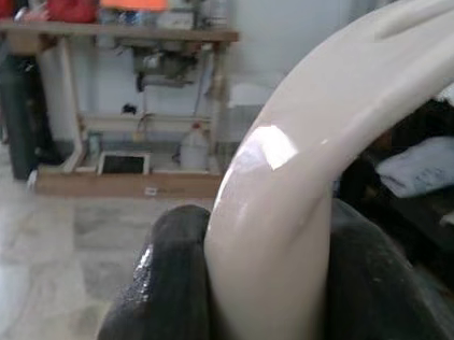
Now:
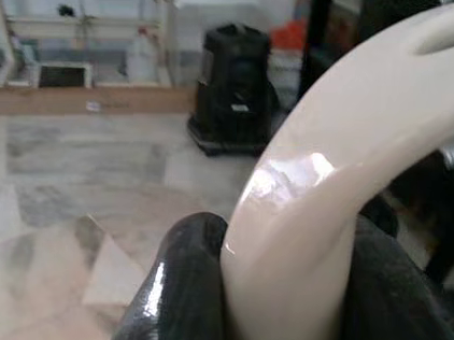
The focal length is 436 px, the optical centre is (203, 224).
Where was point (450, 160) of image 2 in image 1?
out of view
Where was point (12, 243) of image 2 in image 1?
[78, 313]
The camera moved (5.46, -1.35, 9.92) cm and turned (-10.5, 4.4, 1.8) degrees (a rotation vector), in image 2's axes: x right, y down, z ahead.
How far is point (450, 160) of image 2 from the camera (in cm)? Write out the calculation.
In image 1: out of view, so can't triangulate
Estimated depth ≈ 77.2 cm
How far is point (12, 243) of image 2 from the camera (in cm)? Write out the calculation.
In image 1: (78, 313)
Lens distortion: small
Without the rotation = (78, 313) rotated by (10.5, -4.4, -1.8) degrees = (46, 237)
Disparity in x = 46 - 12 = 34 px
Pixels from centre = 46 - 203 = -157 px
Depth = (focal length × move right - pixels from centre × move ahead) / disparity = (436 × 5.46 - (-157) × 9.92) / 34 = (2380.56 - (-1557.44)) / 34 = 3938 / 34 = 115.8 cm
